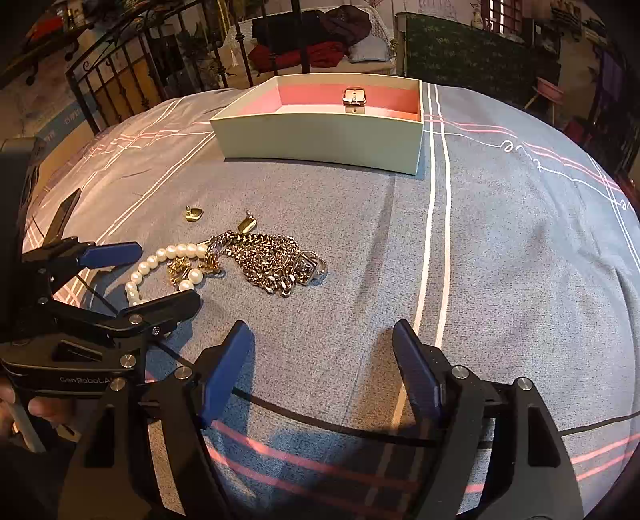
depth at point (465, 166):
19 cm
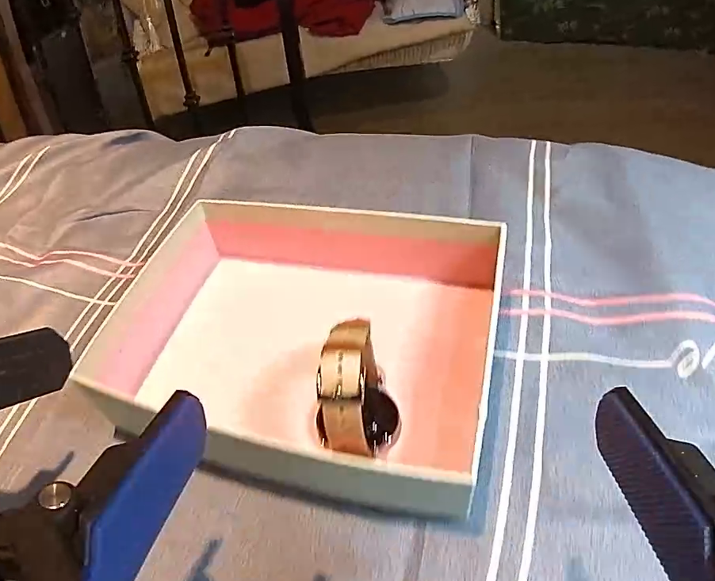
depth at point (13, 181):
51 cm
